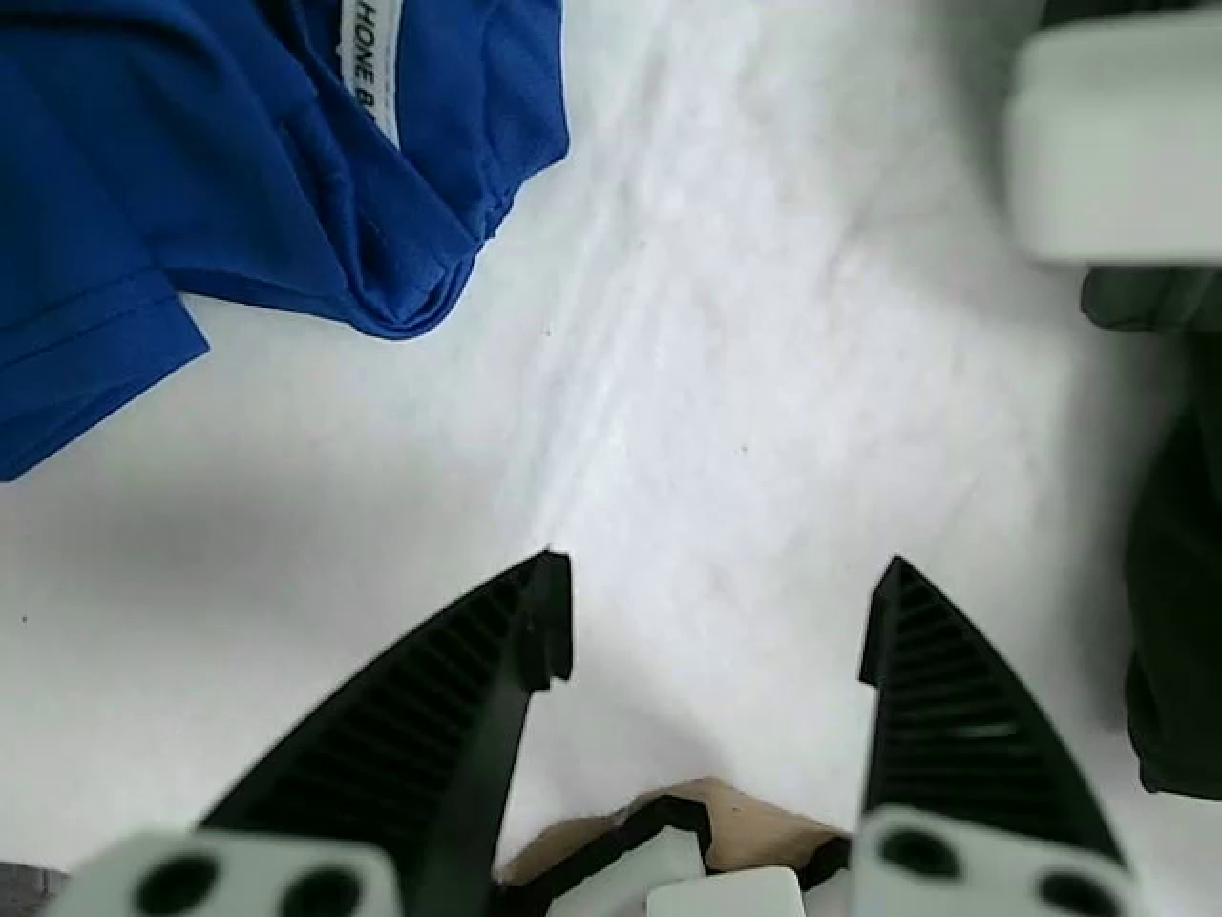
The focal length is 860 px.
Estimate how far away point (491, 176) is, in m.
0.17
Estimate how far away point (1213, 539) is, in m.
0.20
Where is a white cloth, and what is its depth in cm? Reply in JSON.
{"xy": [753, 358], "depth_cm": 19.6}
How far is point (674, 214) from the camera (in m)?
0.18
